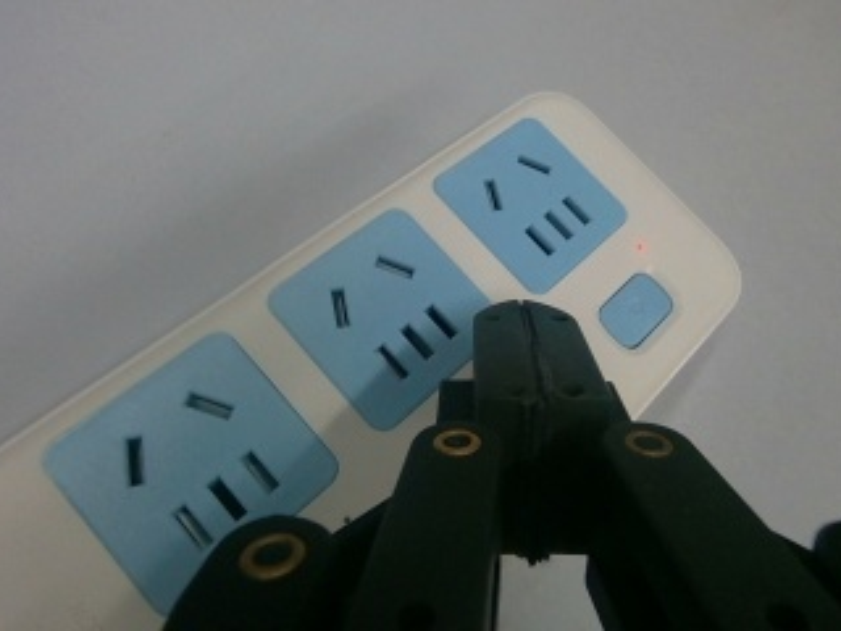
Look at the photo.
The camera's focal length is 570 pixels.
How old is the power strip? I can't tell its age from the photo.
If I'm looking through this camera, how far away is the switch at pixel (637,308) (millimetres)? 125 mm
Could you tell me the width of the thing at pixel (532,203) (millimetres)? 34 mm
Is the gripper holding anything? No, its closed jaws don't appear to be holding anything.
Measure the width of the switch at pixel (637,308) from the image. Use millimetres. 12 mm
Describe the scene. A white power strip with blue socket panels lies diagonally on a plain, pale surface. Near one end are a blue button and a small glowing red light. A black gripper reaches in from the bottom of the view, over part of the strip.
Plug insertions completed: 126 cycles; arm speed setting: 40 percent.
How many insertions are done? 126 cycles.
